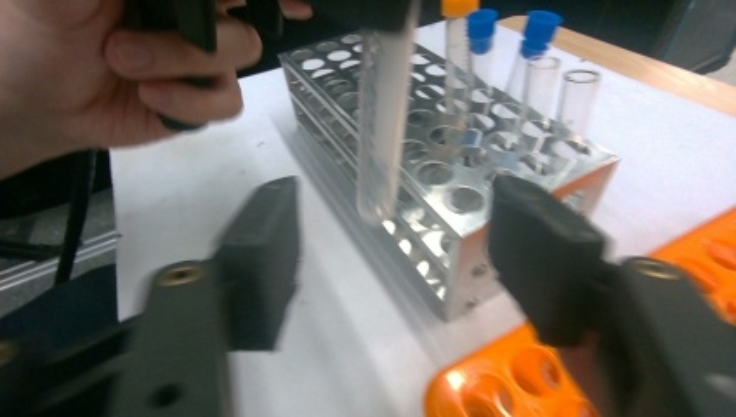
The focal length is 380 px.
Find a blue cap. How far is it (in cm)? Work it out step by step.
Position in the image: (542, 21)
Opposite edges: (524, 31), (551, 38)
Size in the image = √((551 - 524)² + (38 - 31)²) = 28 px
True size ≈ 1.4 cm
Distance from the camera = focal length · true size / size in the image = 380 · 1.4 / 28 = 19.0 cm
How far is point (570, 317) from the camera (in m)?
0.075
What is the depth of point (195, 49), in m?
0.159
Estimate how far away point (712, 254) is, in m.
0.174
